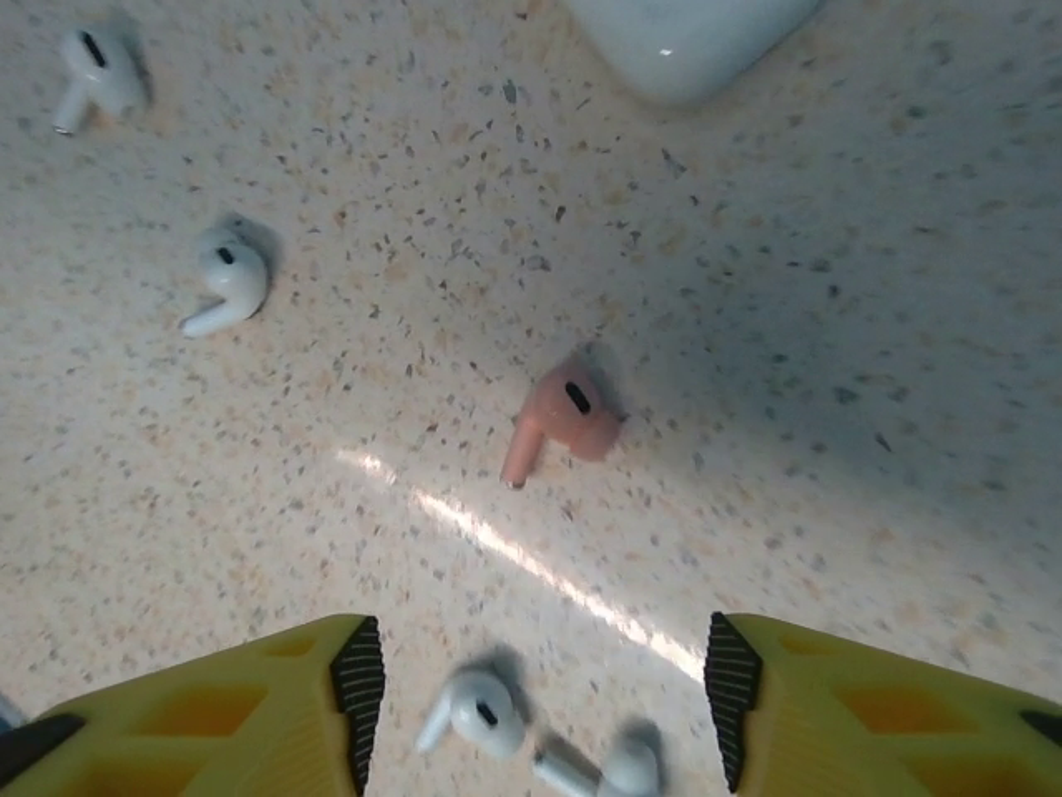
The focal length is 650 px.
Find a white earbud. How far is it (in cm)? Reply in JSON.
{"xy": [234, 269], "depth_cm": 16.0}
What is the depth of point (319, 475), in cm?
17.5
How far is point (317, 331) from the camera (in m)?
0.169
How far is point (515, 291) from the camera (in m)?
0.151
